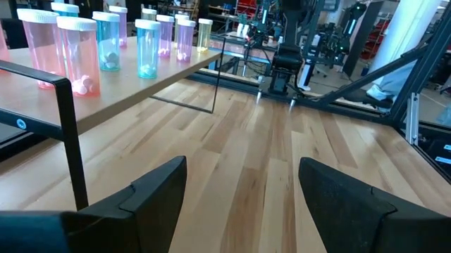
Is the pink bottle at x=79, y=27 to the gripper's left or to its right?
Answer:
left
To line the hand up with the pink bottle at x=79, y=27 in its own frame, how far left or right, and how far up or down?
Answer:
left 12.1 cm, then up 6.9 cm
